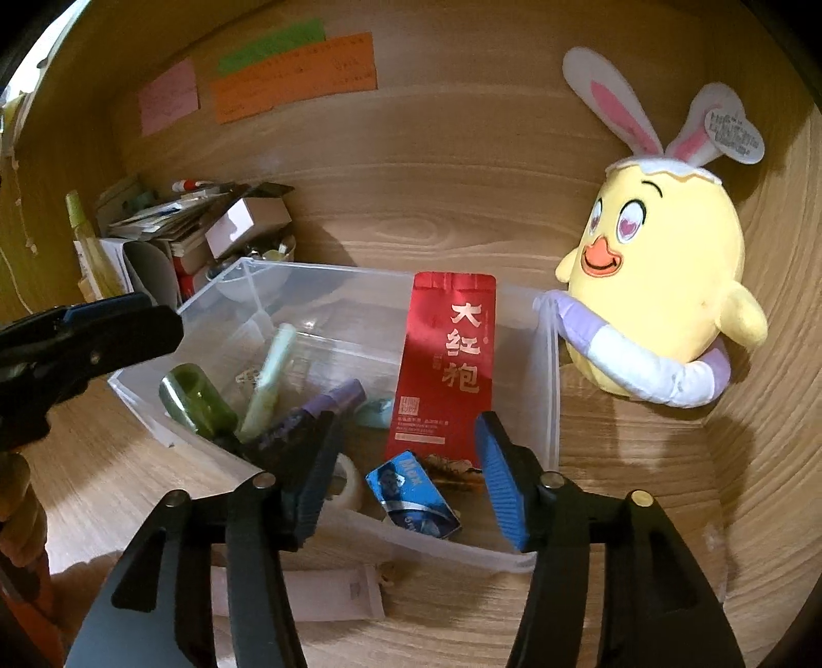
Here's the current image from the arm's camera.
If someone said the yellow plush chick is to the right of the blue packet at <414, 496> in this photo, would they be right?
yes
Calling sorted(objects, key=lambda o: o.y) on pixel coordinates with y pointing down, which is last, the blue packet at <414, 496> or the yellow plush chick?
the blue packet
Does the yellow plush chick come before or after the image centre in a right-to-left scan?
before
